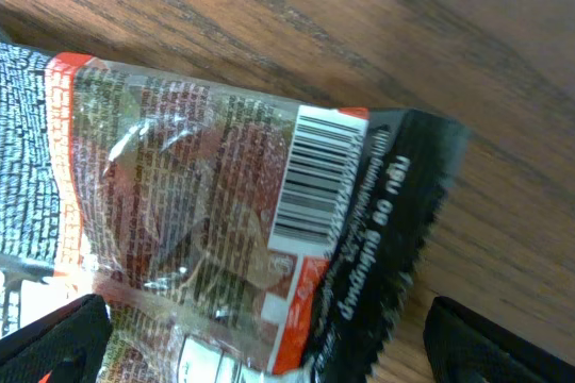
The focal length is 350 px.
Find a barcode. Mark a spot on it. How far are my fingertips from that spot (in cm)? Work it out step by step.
Where the fingertips would meet: pixel (259, 314), depth ≈ 9.5 cm
Barcode: pixel (326, 148), depth ≈ 7.5 cm
Forward = object depth - fingertip depth = 7.5 - 9.5 = -2.0 cm
Right of the fingertips ≈ 1.5 cm
Down from the fingertips ≈ -4.3 cm
Distance = √(forward² + right² + down²) = √((-2.0)² + 1.5² + (-4.3)²) = 5.0 cm
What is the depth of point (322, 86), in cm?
9.2
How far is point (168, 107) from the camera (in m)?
0.08
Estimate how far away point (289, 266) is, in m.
0.08
